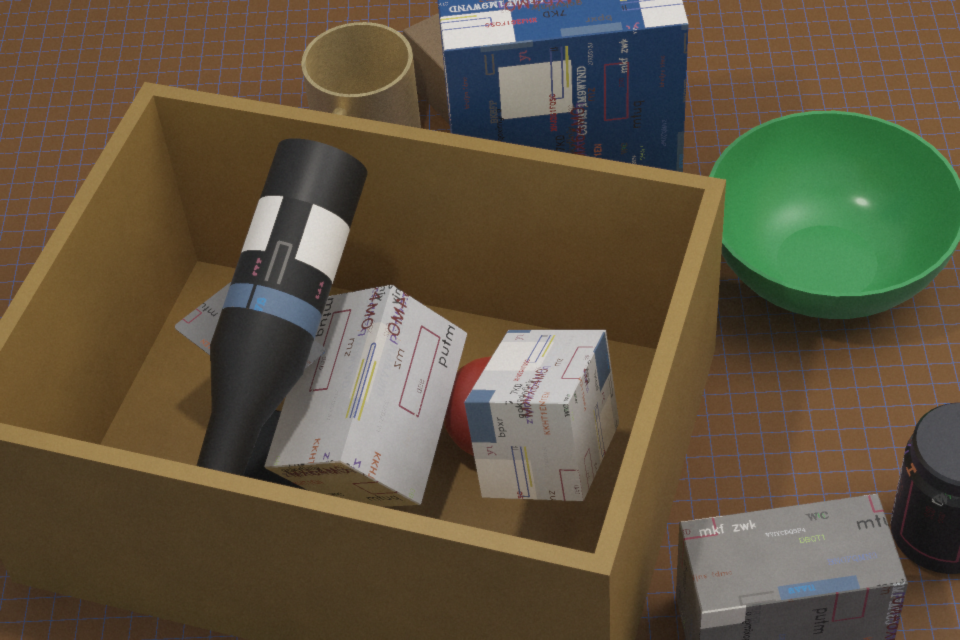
### depth of the spot at pixel 110,562
1102 millimeters

### Find the depth of the bowl near 837,213.
1322 millimeters

### What's the depth to the spot at pixel 332,486?
1140 millimeters

### Can you tell how far the box near 543,415 is from the camera?
1040 millimeters

### Please tell me the depth of the spot at pixel 526,142 as seen from the camera.
1203 millimeters

### If you measured from the camera, would the spot at pixel 752,71 or the spot at pixel 935,472 be closer?
The spot at pixel 935,472

### Quick one: depth of the spot at pixel 412,485?
1128 millimeters

